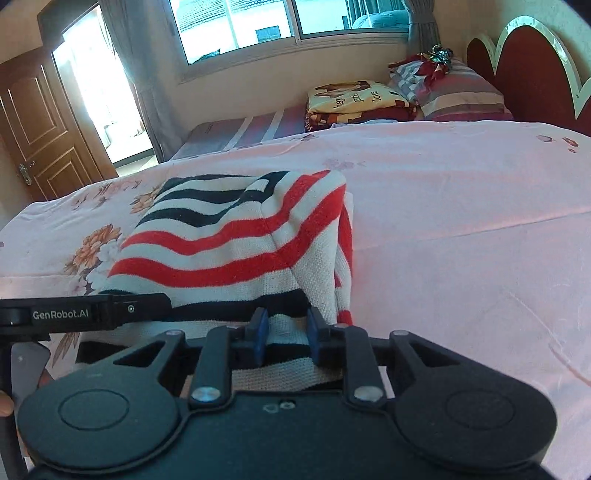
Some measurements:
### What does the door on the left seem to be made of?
Brown wood

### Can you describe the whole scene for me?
A black gripper is positioned at a bed covered with a pale pink floral sheet, with a striped knit garment lying folded in front of it. Behind the bed there are folded textiles near a window with grey curtains. A brown wooden door stands open on the left, letting in bright daylight.

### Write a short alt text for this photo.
Black gripper facing a folded striped knit on a bed

### Please tell me the depth of the pink floral blanket near (461, 222) as seen from the camera. Answer in centimeters. Number only.
22.4

### Not the pixel distance, the real one: how far is the folded blanket near (358, 100) from the spot at (366, 374) in centimeters? Number only.
128.0

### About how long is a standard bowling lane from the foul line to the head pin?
It is 60 feet long, or about 18.3 metres.

### Tell me the distance from the viewpoint to the point near (457, 92). Answer in centimeters. Number only.
85.6

